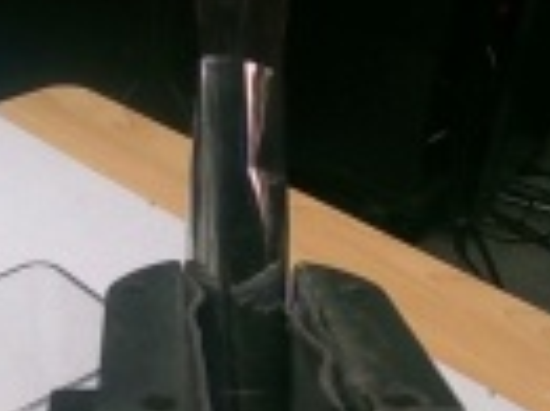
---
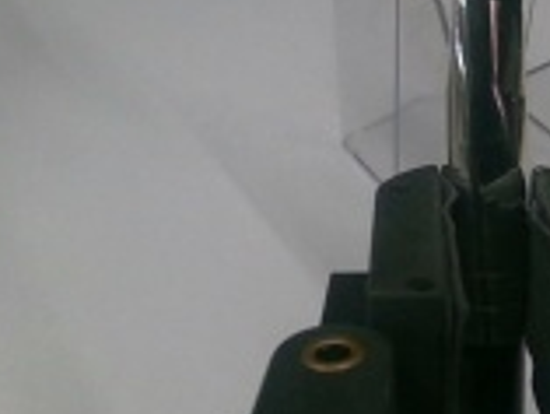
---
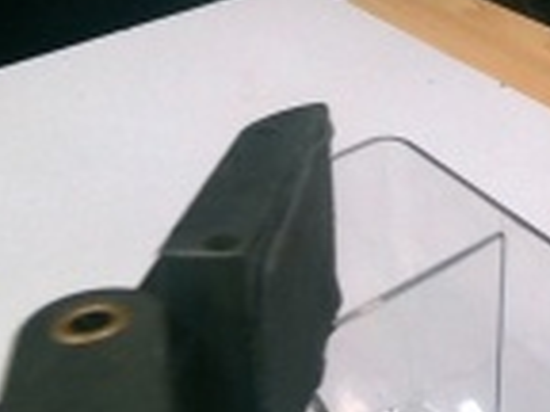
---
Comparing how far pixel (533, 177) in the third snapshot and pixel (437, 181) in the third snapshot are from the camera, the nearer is pixel (437, 181) in the third snapshot.
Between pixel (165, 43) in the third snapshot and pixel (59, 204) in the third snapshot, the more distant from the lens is pixel (165, 43) in the third snapshot.
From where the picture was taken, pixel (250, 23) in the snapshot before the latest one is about 387 millimetres away.
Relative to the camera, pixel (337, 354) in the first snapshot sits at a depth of 82 millimetres.
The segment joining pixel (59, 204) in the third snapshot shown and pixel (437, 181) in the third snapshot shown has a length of 229 millimetres.
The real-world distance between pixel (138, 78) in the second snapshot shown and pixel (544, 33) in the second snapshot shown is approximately 187 millimetres.
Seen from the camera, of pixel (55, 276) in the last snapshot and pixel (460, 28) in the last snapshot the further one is pixel (460, 28) in the last snapshot.
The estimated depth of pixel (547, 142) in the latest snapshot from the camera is 379 millimetres.
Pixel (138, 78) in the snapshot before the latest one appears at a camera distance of 362 millimetres.
